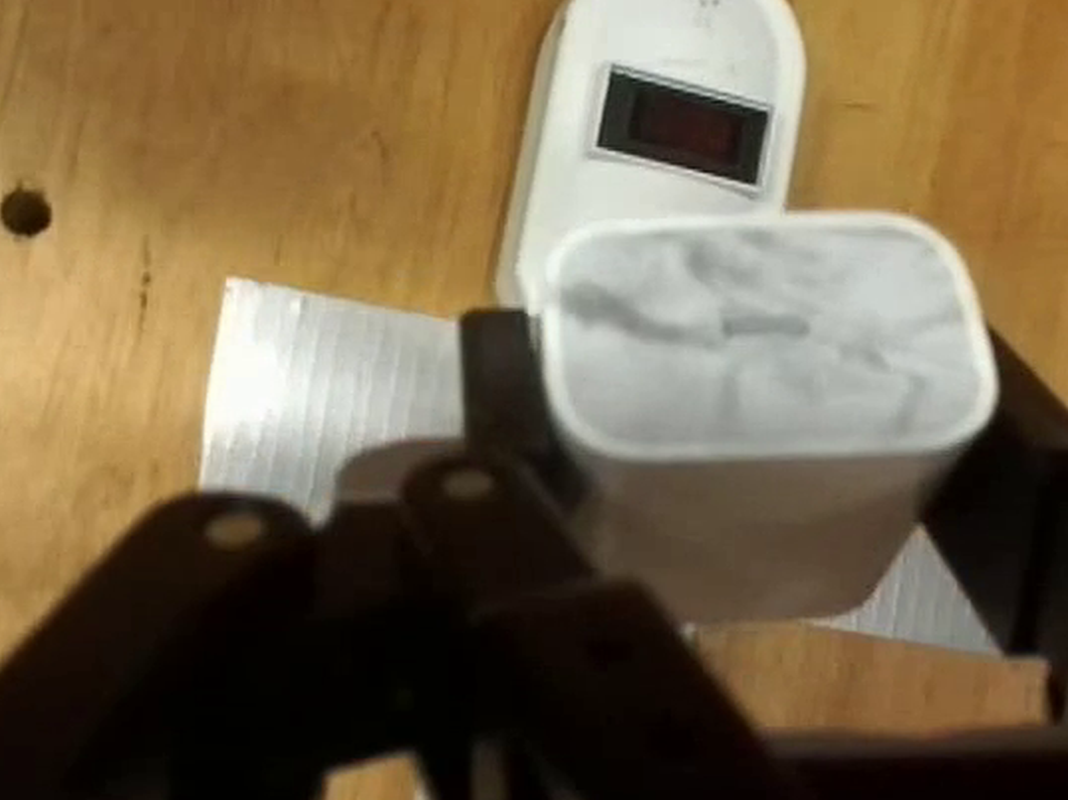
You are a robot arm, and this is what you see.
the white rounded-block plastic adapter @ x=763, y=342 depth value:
0.140 m.
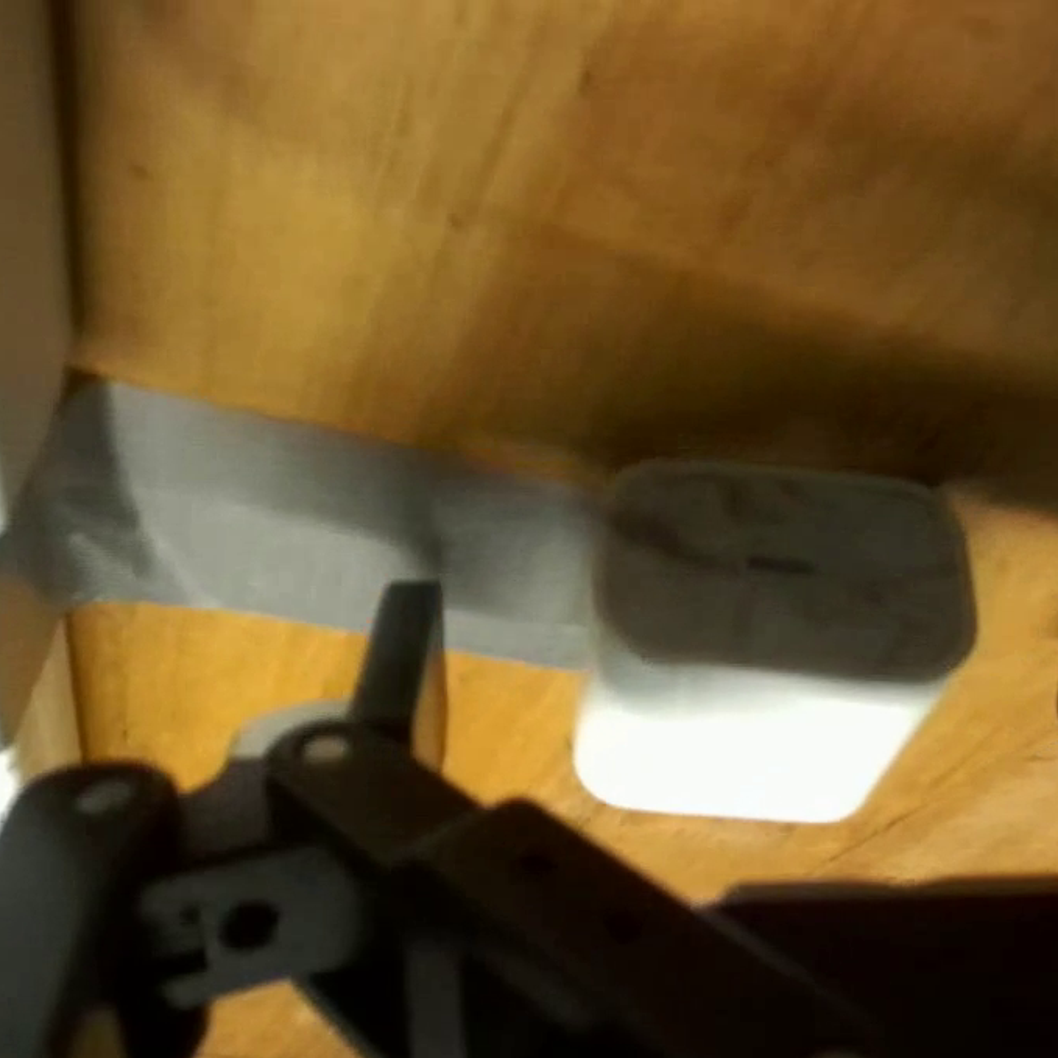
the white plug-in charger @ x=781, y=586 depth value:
0.127 m.
